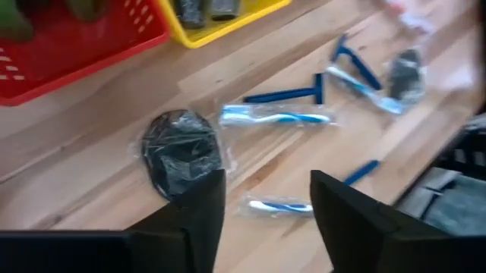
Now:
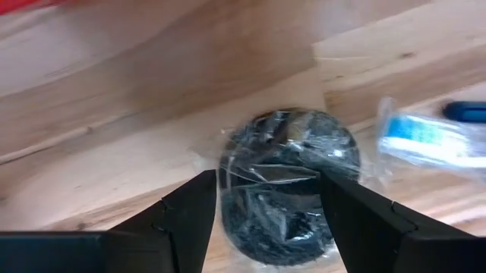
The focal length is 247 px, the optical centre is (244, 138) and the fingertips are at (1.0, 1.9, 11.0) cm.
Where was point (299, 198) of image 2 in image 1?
[191, 155]
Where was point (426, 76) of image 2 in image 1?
[230, 88]
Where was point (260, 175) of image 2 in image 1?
[163, 143]
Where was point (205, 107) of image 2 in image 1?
[128, 122]
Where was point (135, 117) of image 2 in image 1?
[89, 135]
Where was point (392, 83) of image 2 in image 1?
[217, 93]
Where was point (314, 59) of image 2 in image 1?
[179, 89]
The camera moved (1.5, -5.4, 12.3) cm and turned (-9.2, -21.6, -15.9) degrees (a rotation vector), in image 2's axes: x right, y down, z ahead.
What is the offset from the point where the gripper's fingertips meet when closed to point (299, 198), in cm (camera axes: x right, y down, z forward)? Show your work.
Match in image 1: (191, 155)
Lens distortion: small
Corrected for the turn = (191, 155) rotated by (9.2, 21.6, 15.9) degrees = (287, 113)
Parallax in y = 113 - 198 = -85 px
Pixels from centre = 113 - 138 = -25 px
Depth = (focal length * move down - pixels from centre * move ahead) / parallax = (247 * (-5.4) - (-25) * 12.3) / (-85) = (-1333.8 - (-307.5)) / (-85) = -1026.3 / (-85) = 12.1 cm
Right of the camera = (x - centre x) * depth / focal length = (299 - 244) * 12.1 / 247 = 2.7 cm
Down from the camera = (y - centre y) * depth / focal length = (198 - 138) * 12.1 / 247 = 2.9 cm
From the fingertips = (right, down, depth) - fingertips = (2.7, 2.9, 12.1) - (1.0, 1.9, 11.0) = (1.7, 1.0, 1.1) cm
If I closed now, would that point be between the fingertips? maybe
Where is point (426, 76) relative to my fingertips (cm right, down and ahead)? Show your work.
Match in image 1: (230, 88)
Lens distortion: small
Corrected for the turn = (230, 88) rotated by (9.2, 21.6, 15.9) degrees = (349, 52)
Parallax in x = 349 - 426 = -77 px
Pixels from centre = 349 - 244 = 105 px
Depth = (focal length * move right - pixels from centre * move ahead) / parallax = (247 * 1.5 - 105 * 12.3) / (-77) = (370.5 - 1291.5) / (-77) = -921 / (-77) = 12.0 cm
Right of the camera ~ 9.0 cm
Down from the camera ~ -3.1 cm
From the fingertips = (right, down, depth) - fingertips = (9.0, -3.1, 12.0) - (1.0, 1.9, 11.0) = (8.0, -5.0, 1.0) cm
If I closed now, would that point be between the fingertips? no
